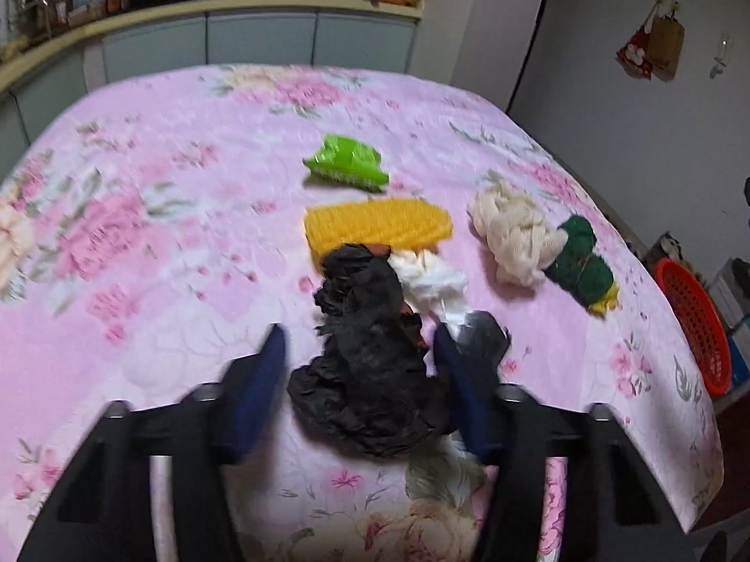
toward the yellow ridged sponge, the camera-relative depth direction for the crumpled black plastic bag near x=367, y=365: farther
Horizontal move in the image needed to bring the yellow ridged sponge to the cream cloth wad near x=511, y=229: right.
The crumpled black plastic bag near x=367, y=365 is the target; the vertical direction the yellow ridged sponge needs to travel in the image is down.
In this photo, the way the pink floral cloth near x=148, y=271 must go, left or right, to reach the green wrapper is right.
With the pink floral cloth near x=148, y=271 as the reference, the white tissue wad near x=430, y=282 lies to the right in the picture.
